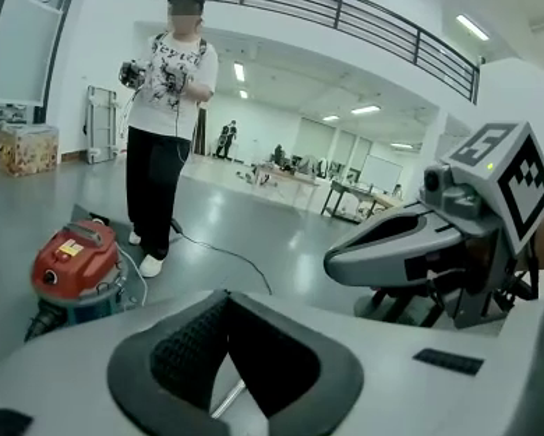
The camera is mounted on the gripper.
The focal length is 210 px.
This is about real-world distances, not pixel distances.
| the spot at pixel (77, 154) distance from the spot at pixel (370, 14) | 17.2 feet. |
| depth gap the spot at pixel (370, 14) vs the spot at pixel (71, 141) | 2.1 feet. |
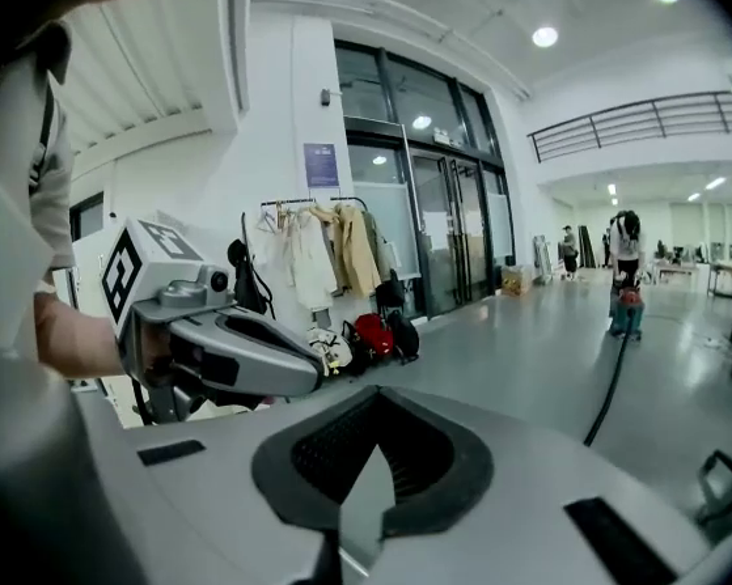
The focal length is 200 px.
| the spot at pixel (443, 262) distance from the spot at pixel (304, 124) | 8.2 feet. |
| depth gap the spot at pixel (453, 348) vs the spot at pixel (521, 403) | 3.0 feet. |
